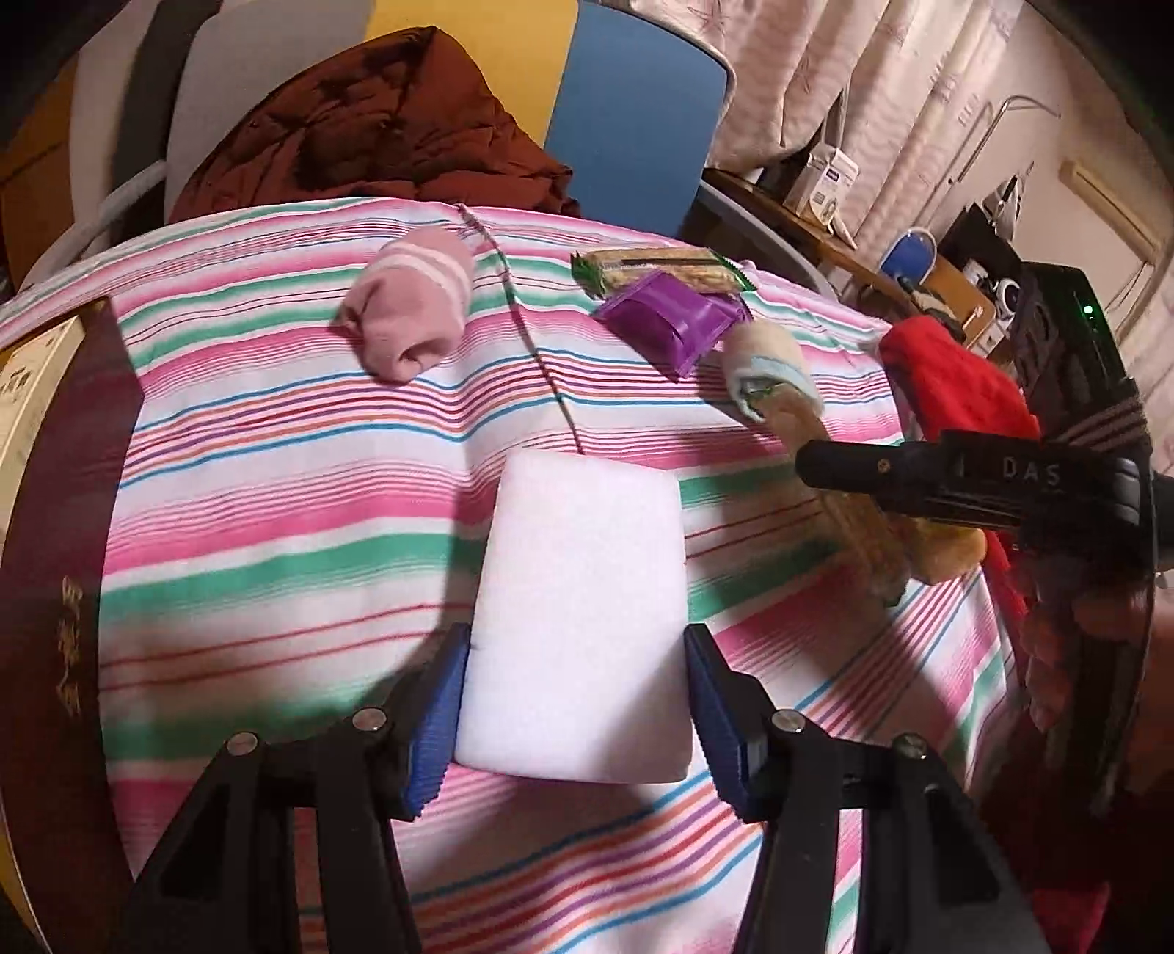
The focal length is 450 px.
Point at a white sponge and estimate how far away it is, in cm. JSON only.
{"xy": [577, 690], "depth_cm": 10.1}
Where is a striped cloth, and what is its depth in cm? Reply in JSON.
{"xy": [299, 528], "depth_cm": 12.2}
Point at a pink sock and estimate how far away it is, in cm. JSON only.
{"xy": [405, 306], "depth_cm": 15.6}
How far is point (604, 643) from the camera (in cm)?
10.8
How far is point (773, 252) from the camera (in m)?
0.678
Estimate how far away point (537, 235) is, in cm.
29.0
